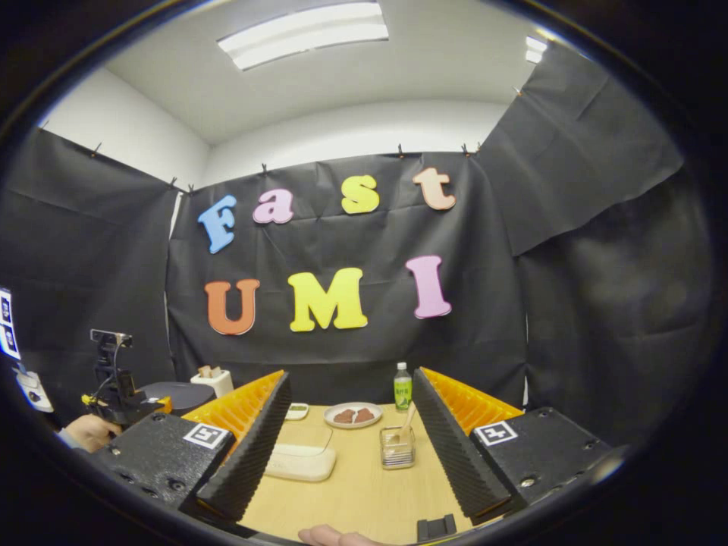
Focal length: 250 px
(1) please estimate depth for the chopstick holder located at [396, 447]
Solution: 14.4 inches
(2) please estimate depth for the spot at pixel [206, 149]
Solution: 71.7 inches
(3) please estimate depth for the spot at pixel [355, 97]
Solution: 67.9 inches
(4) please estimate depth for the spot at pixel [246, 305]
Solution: 40.0 inches
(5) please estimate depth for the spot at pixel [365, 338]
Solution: 38.5 inches
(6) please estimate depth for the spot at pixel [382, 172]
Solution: 45.6 inches
